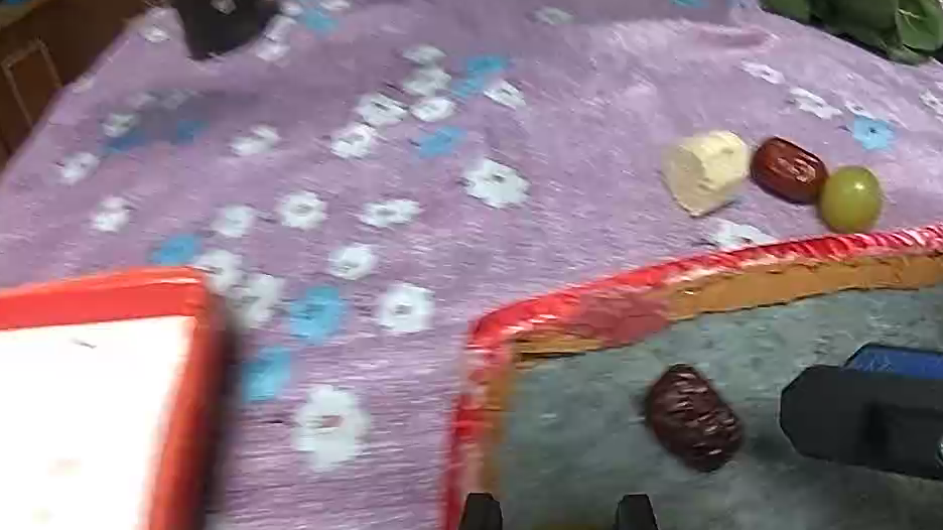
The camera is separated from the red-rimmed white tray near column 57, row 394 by 6.5 inches.
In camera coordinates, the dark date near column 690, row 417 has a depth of 5.7 inches.
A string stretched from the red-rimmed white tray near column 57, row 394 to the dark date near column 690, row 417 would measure 8.2 inches.
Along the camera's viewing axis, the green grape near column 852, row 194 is 7.8 inches out.
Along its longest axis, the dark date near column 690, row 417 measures 1.0 inches.
